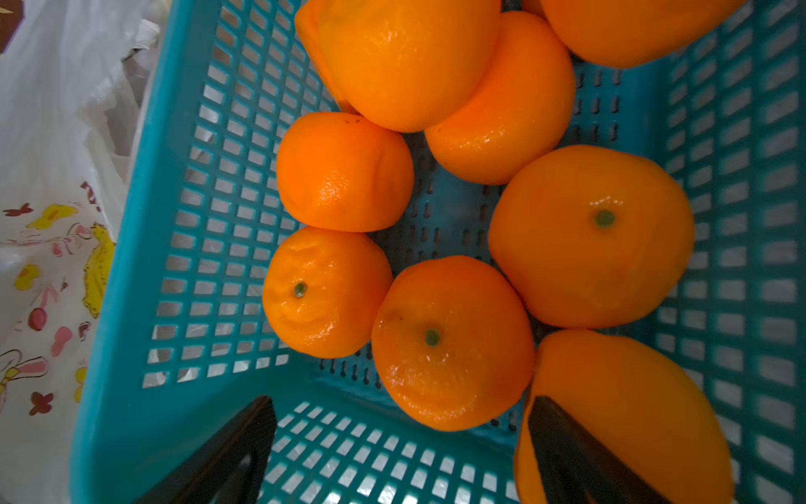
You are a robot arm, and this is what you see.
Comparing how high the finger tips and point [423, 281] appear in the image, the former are lower.
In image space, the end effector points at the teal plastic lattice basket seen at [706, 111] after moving up.
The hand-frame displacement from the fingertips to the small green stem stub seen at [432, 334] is 1.2cm right, 0.9cm up and 2.5cm forward.
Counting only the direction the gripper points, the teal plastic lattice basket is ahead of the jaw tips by 6.4cm.
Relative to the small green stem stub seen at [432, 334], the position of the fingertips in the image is lower.
